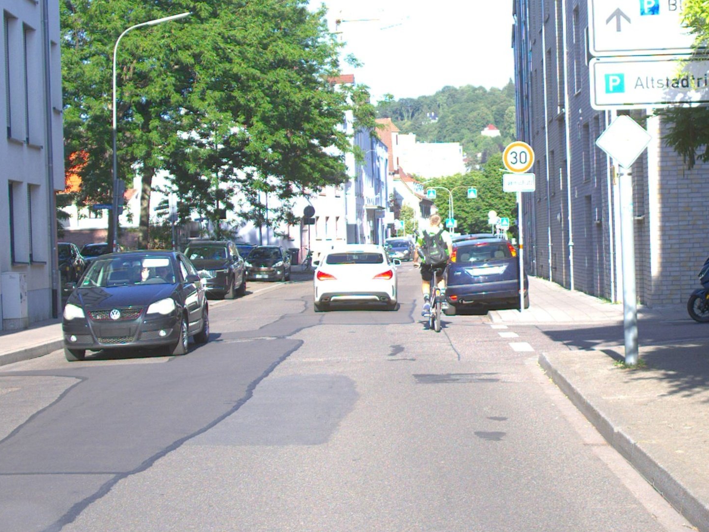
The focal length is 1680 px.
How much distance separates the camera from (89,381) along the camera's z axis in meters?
19.8

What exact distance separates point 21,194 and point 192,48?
2543 cm

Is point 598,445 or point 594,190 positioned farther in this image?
point 594,190

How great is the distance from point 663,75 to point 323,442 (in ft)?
18.7

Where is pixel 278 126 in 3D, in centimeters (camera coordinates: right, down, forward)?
(-260, -477, 5757)

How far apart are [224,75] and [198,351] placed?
3336 cm

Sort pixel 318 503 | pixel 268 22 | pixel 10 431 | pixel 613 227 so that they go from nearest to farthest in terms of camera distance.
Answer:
pixel 318 503
pixel 10 431
pixel 613 227
pixel 268 22

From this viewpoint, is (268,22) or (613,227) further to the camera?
(268,22)

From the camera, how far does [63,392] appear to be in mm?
18798

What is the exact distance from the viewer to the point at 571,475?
11157 mm

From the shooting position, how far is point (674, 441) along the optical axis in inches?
460

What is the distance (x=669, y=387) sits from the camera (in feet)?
49.9

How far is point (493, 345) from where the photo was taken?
23013 millimetres

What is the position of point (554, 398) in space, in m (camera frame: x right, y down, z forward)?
(1.93, 1.27, 16.21)

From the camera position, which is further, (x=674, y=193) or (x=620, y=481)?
(x=674, y=193)

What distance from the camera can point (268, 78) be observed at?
56.2m

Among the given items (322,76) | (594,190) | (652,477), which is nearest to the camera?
(652,477)

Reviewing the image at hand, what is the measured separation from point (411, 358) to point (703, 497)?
38.9 ft

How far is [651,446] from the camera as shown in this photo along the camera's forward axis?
453 inches

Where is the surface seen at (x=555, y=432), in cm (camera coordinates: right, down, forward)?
(162, 133, 1347)

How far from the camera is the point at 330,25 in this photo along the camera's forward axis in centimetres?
6382

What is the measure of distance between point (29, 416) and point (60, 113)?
19262 mm

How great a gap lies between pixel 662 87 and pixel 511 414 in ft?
12.8
